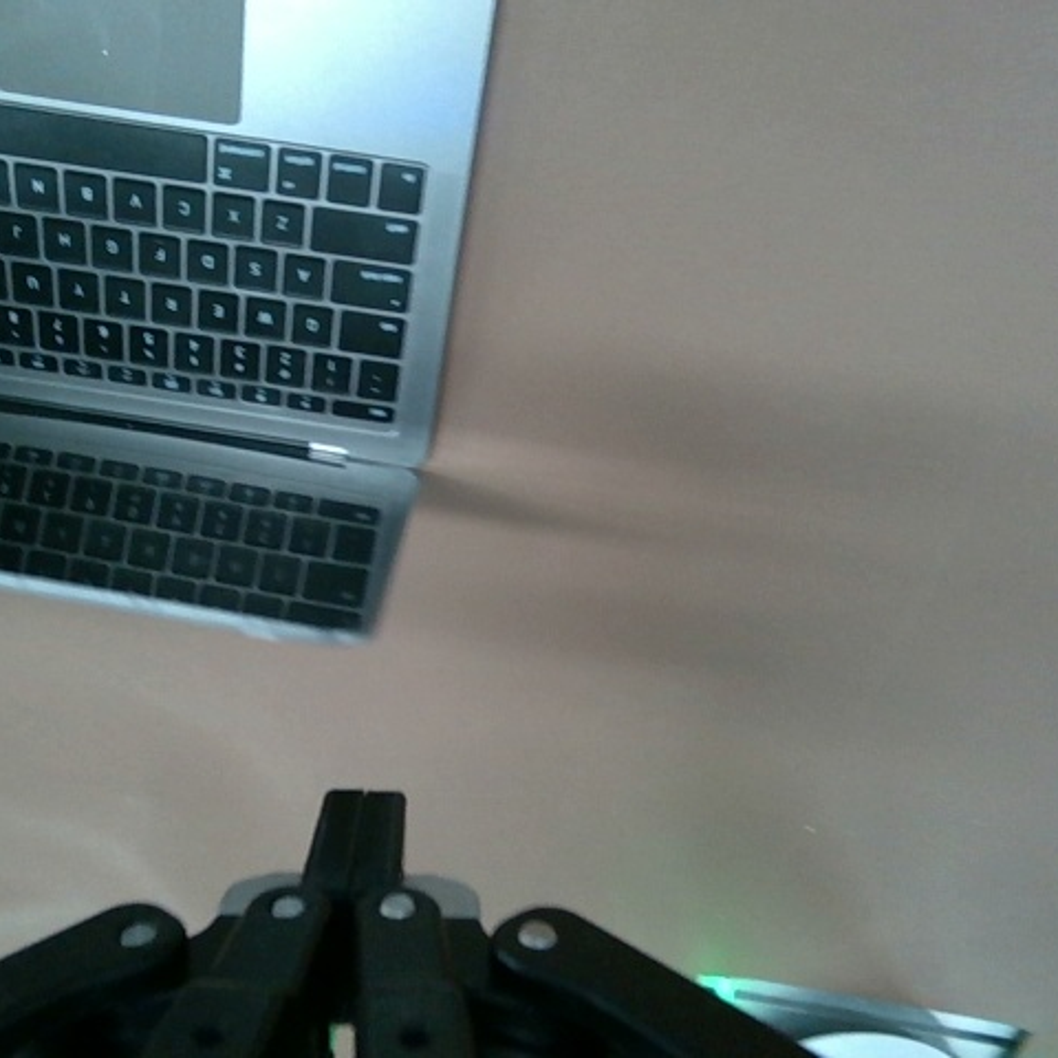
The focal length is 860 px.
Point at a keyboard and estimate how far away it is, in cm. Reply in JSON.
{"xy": [117, 254], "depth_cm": 33.4}
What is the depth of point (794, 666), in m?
0.402
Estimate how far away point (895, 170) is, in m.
0.309
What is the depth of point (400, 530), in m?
0.343
